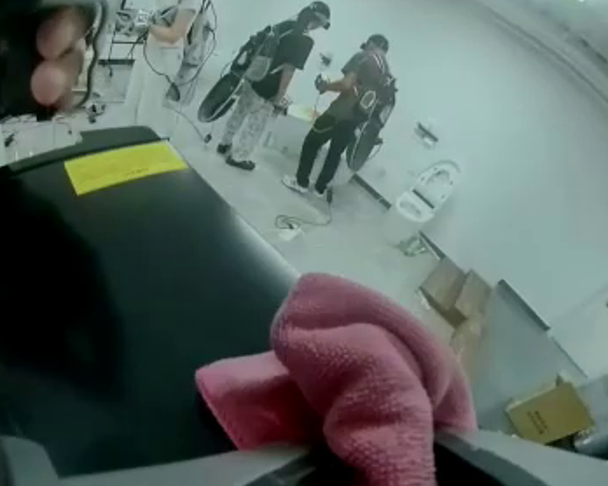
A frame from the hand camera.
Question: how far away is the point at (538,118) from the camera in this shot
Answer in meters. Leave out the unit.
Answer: 1.91

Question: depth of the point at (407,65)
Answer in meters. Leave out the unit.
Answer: 2.72

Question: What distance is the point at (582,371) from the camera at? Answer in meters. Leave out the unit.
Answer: 1.88

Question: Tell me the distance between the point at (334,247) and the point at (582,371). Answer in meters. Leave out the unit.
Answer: 3.62

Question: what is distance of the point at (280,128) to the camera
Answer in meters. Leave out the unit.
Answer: 3.21

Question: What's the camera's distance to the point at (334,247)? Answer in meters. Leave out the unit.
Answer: 2.38

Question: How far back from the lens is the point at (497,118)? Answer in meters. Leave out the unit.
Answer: 2.21

